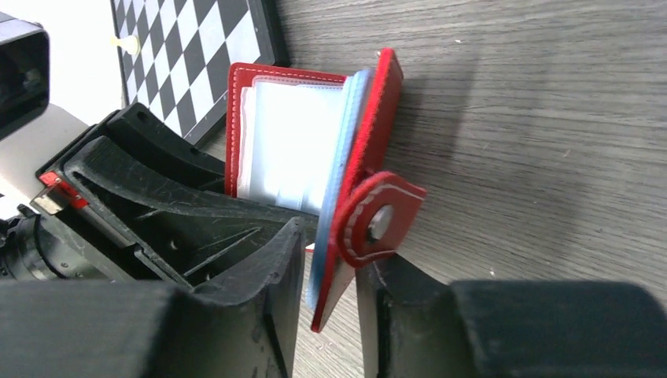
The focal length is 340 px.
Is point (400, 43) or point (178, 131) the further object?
point (178, 131)

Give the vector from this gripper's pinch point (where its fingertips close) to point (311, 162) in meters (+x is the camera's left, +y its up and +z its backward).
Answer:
(0.008, 0.030, -0.016)

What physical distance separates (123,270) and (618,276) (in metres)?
0.206

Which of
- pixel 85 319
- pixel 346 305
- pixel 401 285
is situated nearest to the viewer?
pixel 85 319

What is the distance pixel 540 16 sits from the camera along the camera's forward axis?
0.127 m

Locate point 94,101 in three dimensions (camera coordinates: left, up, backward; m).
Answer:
(0.404, 0.148, -0.565)

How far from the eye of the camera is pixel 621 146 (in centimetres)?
11.3

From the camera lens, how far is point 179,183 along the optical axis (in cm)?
16.9

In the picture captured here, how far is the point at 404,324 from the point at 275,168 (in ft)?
0.432

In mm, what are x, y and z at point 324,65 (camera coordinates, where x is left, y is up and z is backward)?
(7, 77, -211)

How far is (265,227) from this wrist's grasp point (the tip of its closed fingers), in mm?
37

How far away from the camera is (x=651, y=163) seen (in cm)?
10.8

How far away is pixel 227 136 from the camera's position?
17.6 cm

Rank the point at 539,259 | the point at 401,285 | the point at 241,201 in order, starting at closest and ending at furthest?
the point at 401,285 → the point at 539,259 → the point at 241,201

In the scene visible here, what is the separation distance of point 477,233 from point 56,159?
0.658 ft

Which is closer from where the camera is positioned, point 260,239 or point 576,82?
point 576,82

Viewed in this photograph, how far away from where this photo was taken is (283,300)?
0.087 meters

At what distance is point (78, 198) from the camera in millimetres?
150

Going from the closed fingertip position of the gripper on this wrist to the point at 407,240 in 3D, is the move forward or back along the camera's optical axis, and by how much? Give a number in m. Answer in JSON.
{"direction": "forward", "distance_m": 0.025}

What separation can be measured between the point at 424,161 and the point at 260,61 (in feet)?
0.426

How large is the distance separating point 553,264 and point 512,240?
0.65 inches

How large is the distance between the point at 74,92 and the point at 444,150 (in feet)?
2.057

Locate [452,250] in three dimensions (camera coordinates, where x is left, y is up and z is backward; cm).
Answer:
(-5.4, -2.8, -15.7)

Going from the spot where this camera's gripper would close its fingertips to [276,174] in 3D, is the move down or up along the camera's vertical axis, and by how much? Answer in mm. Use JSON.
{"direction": "up", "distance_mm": 25}

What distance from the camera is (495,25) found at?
139 millimetres

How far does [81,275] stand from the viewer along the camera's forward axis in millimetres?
178
